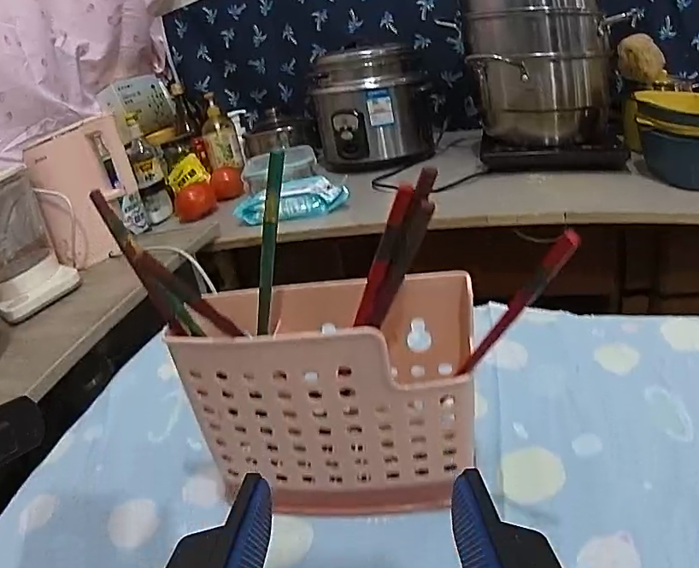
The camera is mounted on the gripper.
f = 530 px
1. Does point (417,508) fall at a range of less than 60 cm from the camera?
Yes.
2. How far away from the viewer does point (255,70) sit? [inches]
53.9 in.
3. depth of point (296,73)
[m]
1.350 m.
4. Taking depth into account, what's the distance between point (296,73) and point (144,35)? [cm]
44.1 cm.
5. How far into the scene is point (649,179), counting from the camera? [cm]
83.1 cm.
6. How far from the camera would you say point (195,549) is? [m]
0.085 m.
